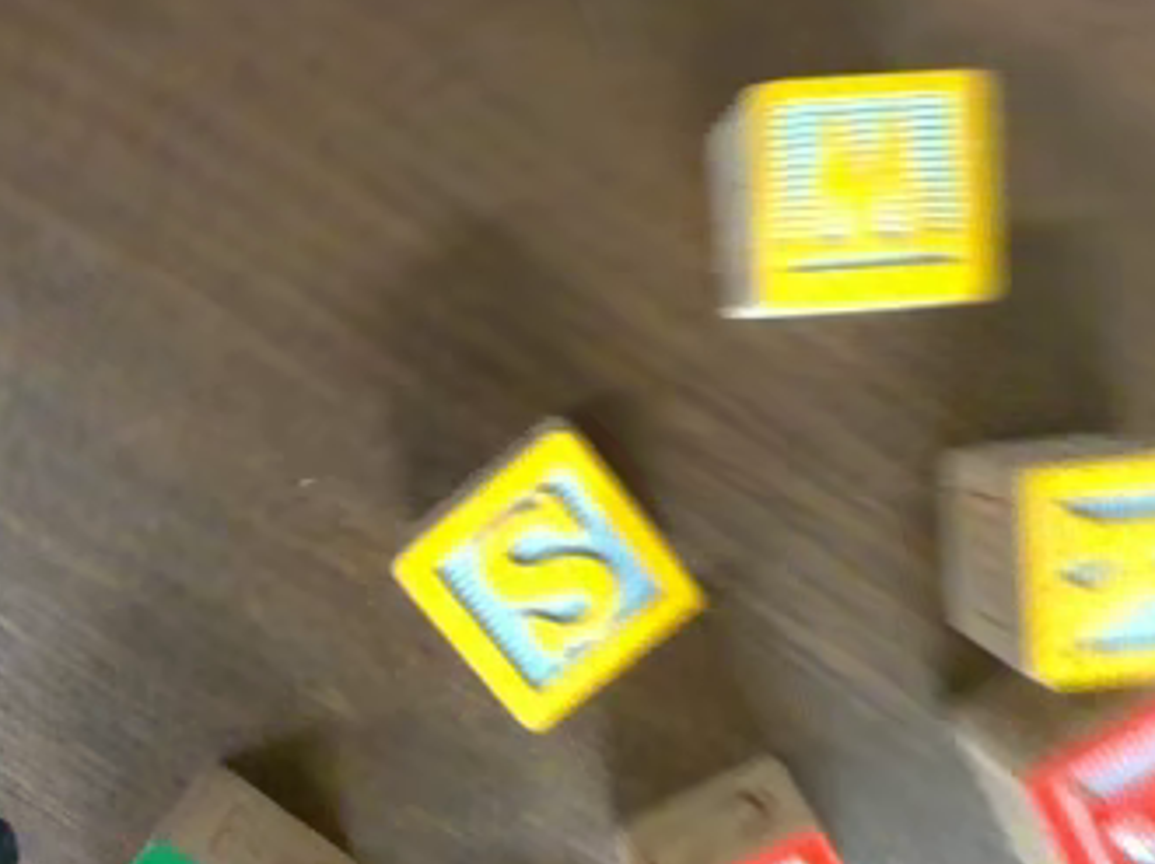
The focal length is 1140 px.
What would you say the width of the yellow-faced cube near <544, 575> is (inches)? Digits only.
1.2

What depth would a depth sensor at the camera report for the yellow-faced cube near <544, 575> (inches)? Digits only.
5.9

